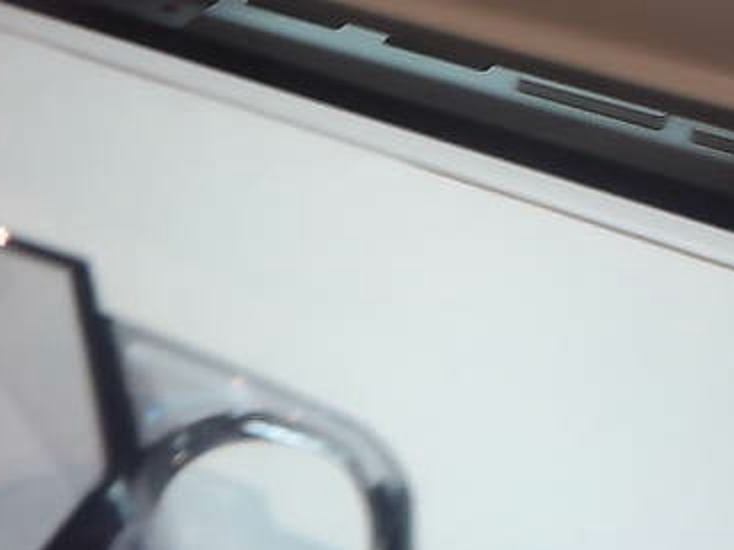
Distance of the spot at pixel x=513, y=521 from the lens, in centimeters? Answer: 19.6cm
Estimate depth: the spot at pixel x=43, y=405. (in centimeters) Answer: 22.7cm
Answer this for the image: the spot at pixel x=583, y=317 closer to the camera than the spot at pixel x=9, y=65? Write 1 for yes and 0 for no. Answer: 1
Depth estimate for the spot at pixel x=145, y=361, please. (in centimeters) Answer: 23.5cm
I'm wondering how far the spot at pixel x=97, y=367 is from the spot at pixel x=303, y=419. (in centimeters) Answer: 5.5cm
